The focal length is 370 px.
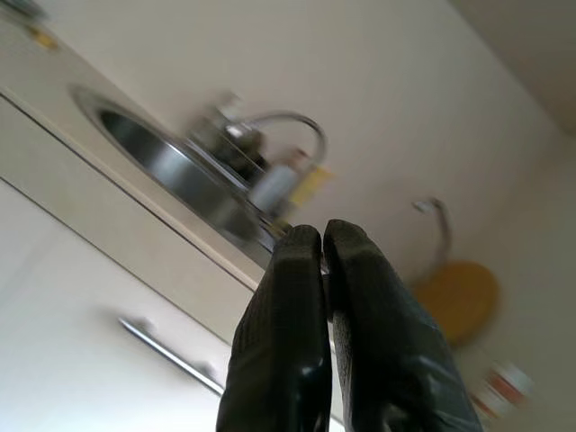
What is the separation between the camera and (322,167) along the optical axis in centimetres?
98.6

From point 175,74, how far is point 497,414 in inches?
39.00

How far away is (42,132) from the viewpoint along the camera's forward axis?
0.378 metres

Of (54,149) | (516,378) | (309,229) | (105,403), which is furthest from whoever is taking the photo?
(516,378)

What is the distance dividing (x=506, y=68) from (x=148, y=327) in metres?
1.059

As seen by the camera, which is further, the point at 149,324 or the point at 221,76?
the point at 221,76

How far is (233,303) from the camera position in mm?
435

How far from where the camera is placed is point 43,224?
1.320ft

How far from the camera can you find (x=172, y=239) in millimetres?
413

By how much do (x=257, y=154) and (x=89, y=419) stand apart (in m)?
0.621

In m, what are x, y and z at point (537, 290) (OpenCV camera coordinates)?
(0.556, 0.179, 0.809)

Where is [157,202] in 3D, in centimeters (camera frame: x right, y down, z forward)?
(-14.9, -0.8, 41.6)

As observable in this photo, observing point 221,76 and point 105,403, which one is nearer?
point 105,403

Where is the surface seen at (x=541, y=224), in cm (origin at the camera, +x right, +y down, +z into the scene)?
(63.3, 3.7, 91.0)

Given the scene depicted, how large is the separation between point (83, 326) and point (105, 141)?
0.751ft

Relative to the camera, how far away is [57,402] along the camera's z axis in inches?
17.61

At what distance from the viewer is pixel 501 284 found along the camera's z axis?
880mm

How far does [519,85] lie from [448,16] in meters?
0.274

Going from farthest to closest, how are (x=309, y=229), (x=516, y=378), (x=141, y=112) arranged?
(x=141, y=112) → (x=516, y=378) → (x=309, y=229)

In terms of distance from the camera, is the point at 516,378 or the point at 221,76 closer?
the point at 516,378

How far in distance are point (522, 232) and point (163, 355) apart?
91.7 centimetres

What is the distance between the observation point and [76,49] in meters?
0.888

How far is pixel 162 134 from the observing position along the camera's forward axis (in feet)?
2.746
